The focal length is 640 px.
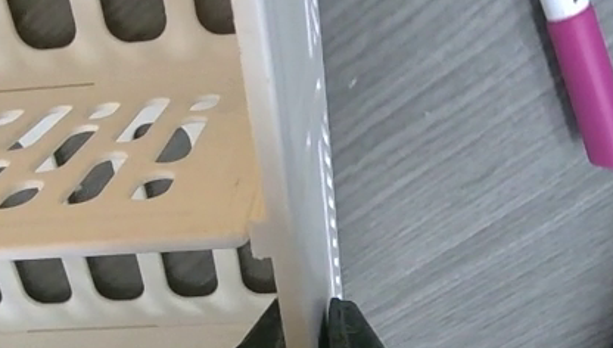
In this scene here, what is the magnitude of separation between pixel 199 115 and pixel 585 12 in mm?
94

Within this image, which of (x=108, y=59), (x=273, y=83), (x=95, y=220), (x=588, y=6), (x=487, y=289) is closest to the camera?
(x=273, y=83)

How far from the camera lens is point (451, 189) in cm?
18.4

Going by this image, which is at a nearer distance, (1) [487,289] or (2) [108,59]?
(2) [108,59]

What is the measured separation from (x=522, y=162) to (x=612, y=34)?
4.0 centimetres

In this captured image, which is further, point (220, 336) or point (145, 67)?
point (220, 336)

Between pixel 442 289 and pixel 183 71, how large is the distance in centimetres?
10.2

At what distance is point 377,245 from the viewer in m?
0.193

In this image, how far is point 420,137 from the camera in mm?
178

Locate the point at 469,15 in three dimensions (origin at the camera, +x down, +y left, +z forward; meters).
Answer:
(-0.040, -0.041, 0.163)

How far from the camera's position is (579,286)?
195 millimetres

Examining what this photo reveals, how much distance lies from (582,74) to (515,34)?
2.0 centimetres

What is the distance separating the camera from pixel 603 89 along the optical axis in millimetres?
156

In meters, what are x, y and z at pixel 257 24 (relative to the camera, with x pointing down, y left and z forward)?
(-0.019, 0.006, 0.083)

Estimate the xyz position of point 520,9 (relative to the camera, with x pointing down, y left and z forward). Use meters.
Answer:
(-0.041, -0.054, 0.162)

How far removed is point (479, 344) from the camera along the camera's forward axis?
20.7 centimetres

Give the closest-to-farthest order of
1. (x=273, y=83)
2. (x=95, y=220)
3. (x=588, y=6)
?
(x=273, y=83) < (x=95, y=220) < (x=588, y=6)

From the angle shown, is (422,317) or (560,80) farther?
(422,317)

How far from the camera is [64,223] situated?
0.385ft

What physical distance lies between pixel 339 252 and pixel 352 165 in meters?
0.029

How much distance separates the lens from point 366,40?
16.8 cm

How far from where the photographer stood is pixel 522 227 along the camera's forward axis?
18.7 cm

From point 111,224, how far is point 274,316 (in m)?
0.035
